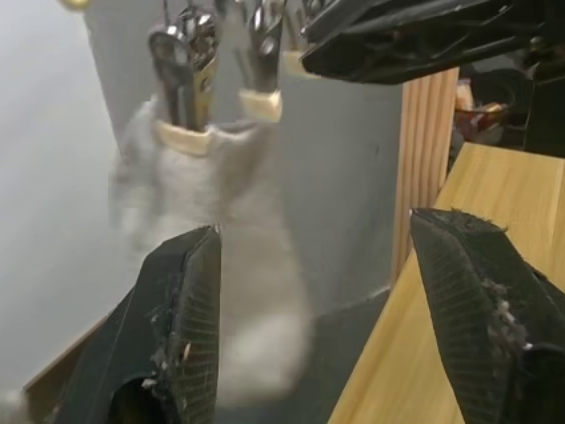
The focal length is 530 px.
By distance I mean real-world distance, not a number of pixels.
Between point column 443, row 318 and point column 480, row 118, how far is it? Somewhere around 1.000 metres.
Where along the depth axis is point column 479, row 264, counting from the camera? Estimated at 0.076 metres.
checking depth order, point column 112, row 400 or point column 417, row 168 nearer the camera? Pretty sure it's point column 112, row 400.
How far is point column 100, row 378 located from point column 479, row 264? Just about 0.053 metres.
